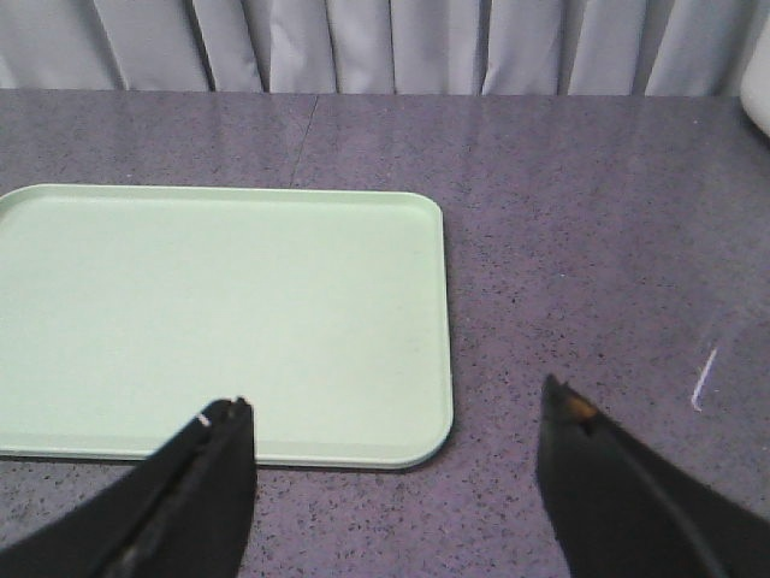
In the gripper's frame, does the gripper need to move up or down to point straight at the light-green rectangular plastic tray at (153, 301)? You'd move down.
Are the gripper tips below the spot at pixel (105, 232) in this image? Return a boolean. True.
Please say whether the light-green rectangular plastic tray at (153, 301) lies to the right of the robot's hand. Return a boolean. False
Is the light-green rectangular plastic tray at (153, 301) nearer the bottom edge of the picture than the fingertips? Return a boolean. False.
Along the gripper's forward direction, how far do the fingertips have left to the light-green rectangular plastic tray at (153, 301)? Around 0.286 meters forward.
